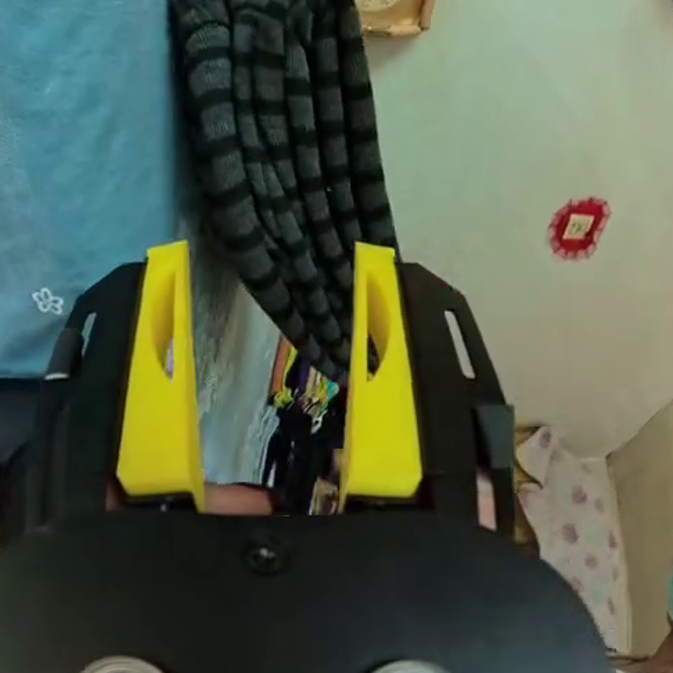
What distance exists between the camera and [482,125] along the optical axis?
1.569m

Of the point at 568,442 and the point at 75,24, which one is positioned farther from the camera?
the point at 568,442

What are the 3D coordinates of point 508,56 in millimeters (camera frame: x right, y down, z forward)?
(800, -1134, 1319)

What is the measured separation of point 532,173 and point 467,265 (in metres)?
0.639

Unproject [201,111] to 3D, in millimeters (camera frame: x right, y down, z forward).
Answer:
(-106, -180, 266)

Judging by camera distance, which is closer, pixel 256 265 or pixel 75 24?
pixel 75 24

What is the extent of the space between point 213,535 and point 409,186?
196.2cm

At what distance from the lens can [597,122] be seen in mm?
1501

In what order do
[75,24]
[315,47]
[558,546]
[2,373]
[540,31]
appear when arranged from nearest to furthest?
[75,24], [315,47], [2,373], [540,31], [558,546]

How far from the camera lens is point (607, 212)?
187.9cm

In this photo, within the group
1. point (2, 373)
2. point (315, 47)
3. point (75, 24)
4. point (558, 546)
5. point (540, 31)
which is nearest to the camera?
point (75, 24)

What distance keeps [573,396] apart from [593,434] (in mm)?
965

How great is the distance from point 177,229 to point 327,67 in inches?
8.95

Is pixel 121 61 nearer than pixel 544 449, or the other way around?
pixel 121 61

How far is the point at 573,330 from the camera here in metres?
2.621

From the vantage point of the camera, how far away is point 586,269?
2192 mm

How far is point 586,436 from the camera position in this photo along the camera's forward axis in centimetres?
383.5

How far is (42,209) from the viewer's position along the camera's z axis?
0.753ft

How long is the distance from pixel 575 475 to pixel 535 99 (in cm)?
342.2

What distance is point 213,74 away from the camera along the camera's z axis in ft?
0.836

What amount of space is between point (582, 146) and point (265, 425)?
201.6 centimetres

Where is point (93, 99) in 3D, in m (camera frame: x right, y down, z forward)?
(-0.168, -0.164, 0.203)

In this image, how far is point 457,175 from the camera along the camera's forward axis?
1.769 meters
